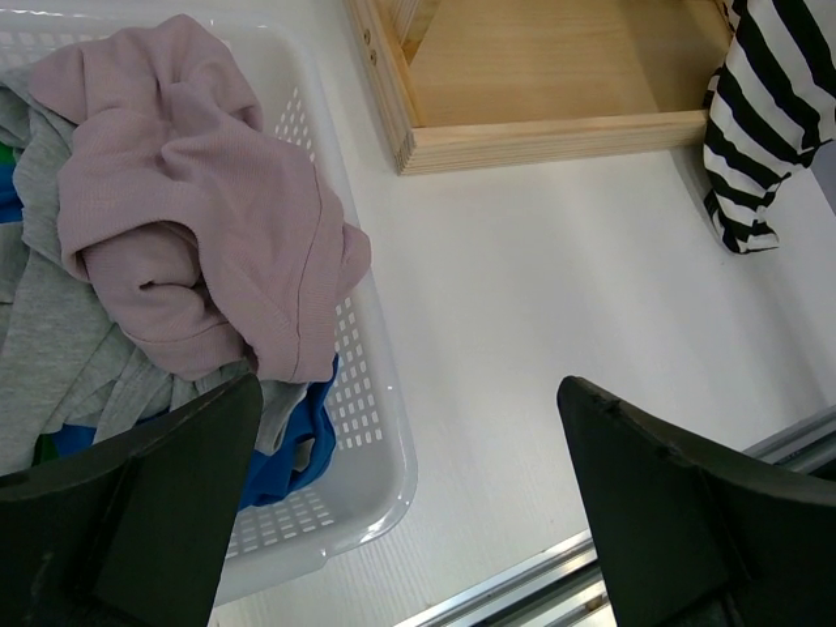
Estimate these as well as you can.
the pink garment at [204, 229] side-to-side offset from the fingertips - 0.09 meters to the left
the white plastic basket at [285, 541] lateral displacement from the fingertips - 0.07 meters to the left
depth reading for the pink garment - 0.21 meters
